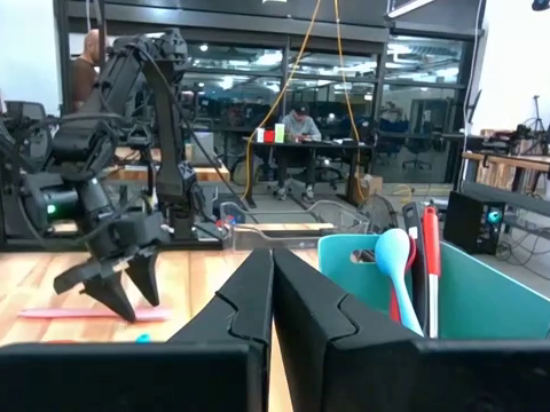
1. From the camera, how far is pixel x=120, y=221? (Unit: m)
About 0.46 metres.
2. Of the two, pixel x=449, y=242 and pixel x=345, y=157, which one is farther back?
Pixel x=345, y=157.
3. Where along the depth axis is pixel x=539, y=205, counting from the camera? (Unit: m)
About 3.10 metres.
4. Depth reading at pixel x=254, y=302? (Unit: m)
About 0.07 metres.
